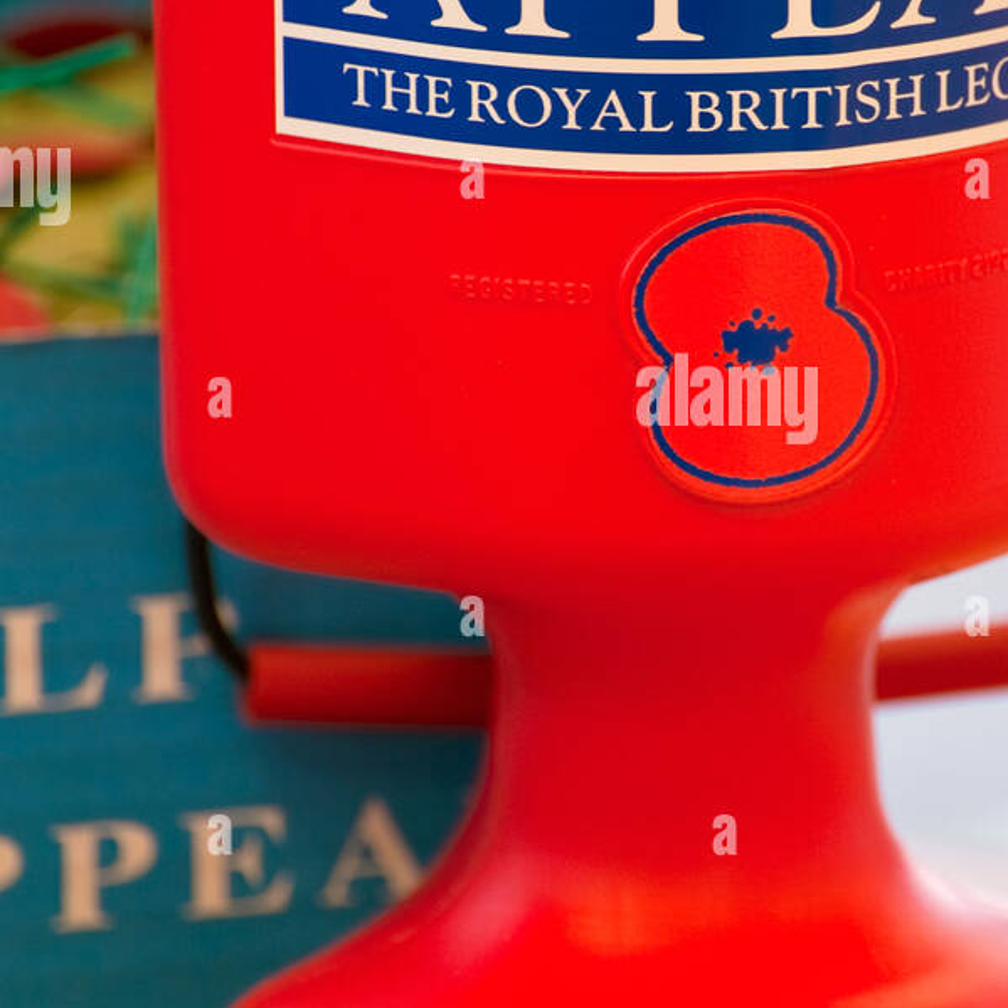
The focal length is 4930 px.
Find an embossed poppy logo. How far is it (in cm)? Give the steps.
Pixel: (753, 357)
Edge pixels: (724, 214), (783, 493)
Apparent size = √((783 − 724)² + (493 − 214)²) = 285 px
Physical size ≈ 3.4 cm
Depth = focal length × physical size / apparent size = 4930 × 3.4 / 285 = 58.8 cm
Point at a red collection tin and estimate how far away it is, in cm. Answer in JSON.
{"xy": [679, 313], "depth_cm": 59.4}
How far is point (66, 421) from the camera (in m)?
0.660
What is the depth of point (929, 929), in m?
0.648
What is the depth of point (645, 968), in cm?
62.9
